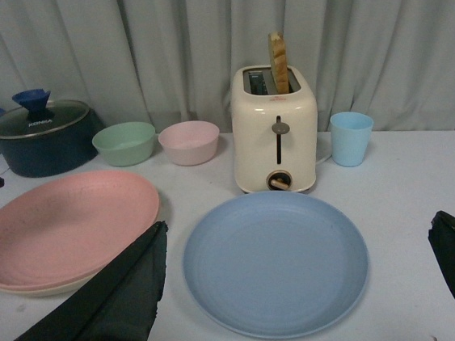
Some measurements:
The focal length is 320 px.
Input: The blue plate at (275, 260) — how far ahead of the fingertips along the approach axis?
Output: 21cm.
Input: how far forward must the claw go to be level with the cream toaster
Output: Roughly 33cm.
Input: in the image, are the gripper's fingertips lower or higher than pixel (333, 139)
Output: The gripper's fingertips are lower in the image.
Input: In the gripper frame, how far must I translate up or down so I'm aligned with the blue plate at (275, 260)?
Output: About 26cm down.
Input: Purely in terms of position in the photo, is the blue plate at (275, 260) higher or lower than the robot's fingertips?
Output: In the photo, the blue plate at (275, 260) appears lower than the robot's fingertips.
